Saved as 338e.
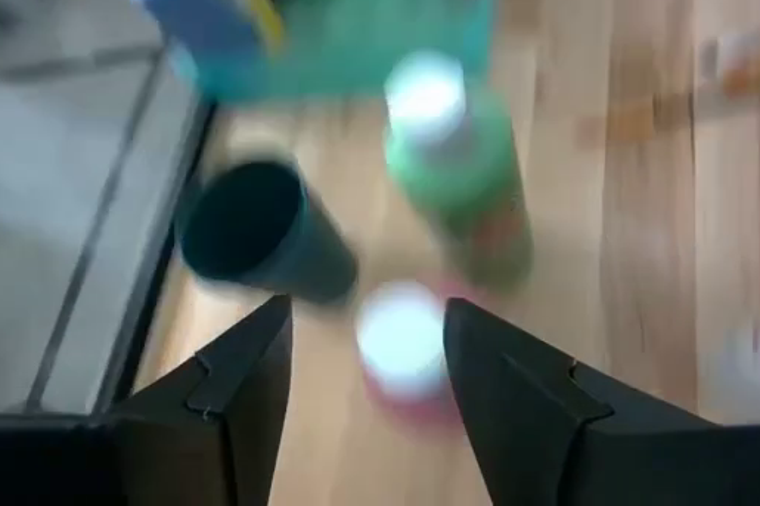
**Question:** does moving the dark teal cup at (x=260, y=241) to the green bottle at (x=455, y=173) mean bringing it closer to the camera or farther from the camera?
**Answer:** closer

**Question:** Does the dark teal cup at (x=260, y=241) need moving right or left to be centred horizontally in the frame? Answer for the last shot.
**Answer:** right

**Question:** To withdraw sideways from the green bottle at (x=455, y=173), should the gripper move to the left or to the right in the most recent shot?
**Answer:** left

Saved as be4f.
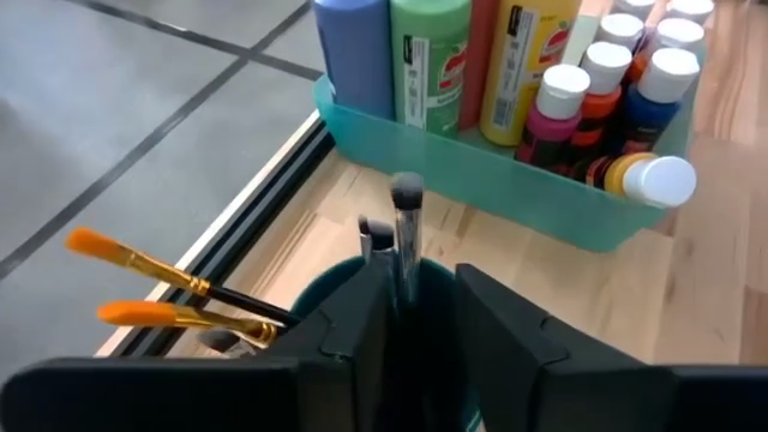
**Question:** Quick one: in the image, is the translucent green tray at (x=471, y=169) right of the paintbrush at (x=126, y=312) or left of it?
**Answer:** right

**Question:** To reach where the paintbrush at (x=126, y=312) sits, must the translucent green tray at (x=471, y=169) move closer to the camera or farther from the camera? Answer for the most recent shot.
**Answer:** closer

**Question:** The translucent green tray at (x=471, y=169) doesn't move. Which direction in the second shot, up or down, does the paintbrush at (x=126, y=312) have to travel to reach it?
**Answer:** up

